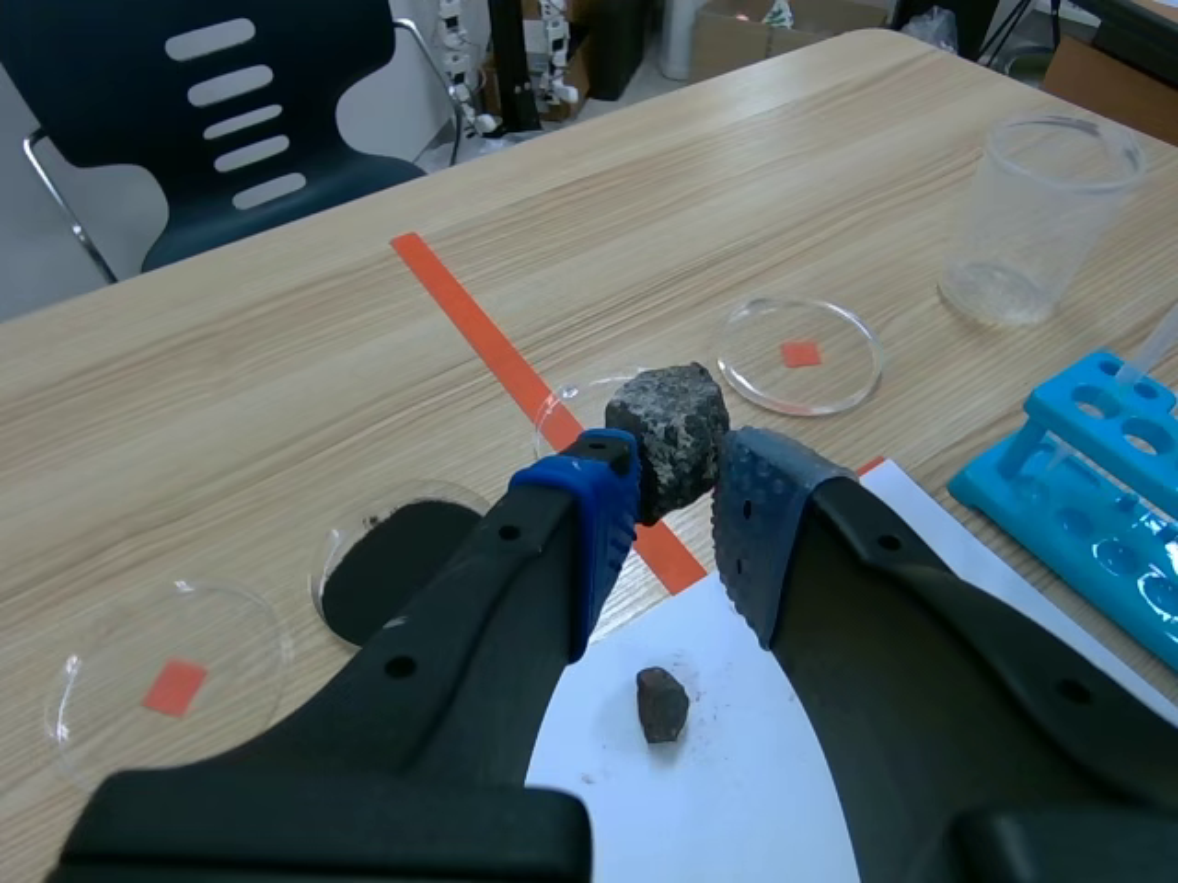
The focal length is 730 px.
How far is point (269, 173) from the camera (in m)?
1.051
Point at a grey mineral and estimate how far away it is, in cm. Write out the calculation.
Location: (667, 433)
Edge pixels: (650, 370), (696, 500)
Span in the image = √((696 − 650)² + (500 − 370)²) = 138 px
True span ≈ 3.2 cm
Depth = focal length × true span ÷ span in the image = 730 × 3.2 ÷ 138 = 16.9 cm
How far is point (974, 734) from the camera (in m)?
0.079
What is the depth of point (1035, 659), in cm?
7.7
